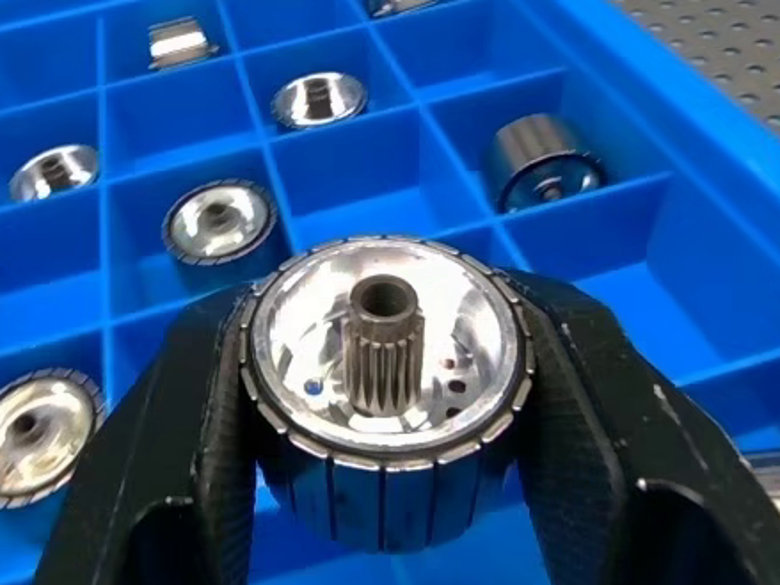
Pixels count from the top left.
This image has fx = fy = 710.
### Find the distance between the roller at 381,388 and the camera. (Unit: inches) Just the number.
3.1

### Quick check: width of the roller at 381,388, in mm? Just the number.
31

